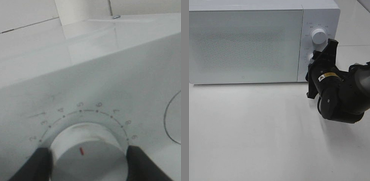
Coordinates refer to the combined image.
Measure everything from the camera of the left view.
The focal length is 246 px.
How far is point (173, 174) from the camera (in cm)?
14.4
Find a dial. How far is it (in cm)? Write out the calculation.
Pixel: (88, 165)
Edge pixels: (52, 165), (126, 163)
Apparent span = √((126 − 52)² + (165 − 163)²) = 74 px
True span ≈ 3.3 cm
Distance from the camera = focal length × true span / apparent span = 246 × 3.3 / 74 = 11.0 cm
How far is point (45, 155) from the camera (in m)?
0.11
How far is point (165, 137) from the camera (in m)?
0.13
